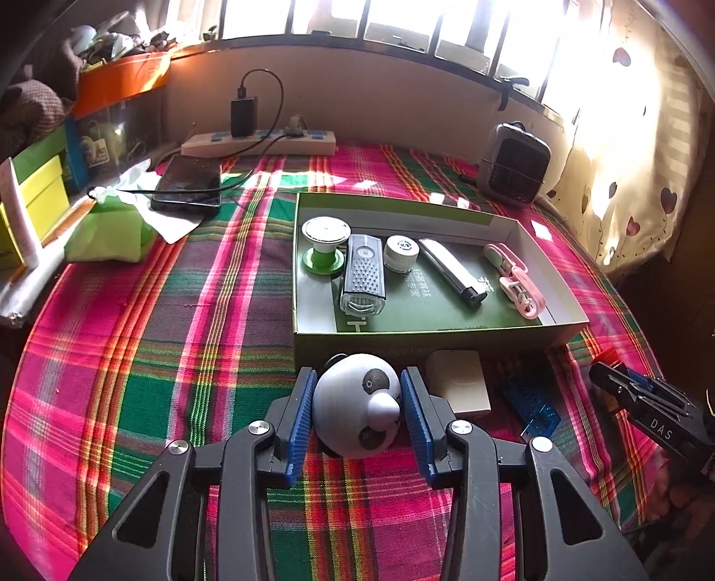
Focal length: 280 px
Query: If the picture were flipped upside down, would the phone be above the white round panda toy?
Result: No
Query: Compared with the green-and-white spool, does the power strip need the focus ring turned more toward minimum focus?
Result: No
Query: If the image were flipped so that up becomes down, which side of the white round panda toy would the phone be on, left or right?
Result: Left
Query: Starting your eye at the power strip in the image and moving it to the white block at (460, 380), does your gaze move left or right?
Result: Right
Query: Suppose this picture is shown in a mirrored, selfie-style preview. Does the white block at (460, 380) appear on the right or left side of the power strip?
Result: Left
Query: Which object has less sideways clearance from the picture's left border, the green-and-white spool or the silver lighter?
Result: The green-and-white spool
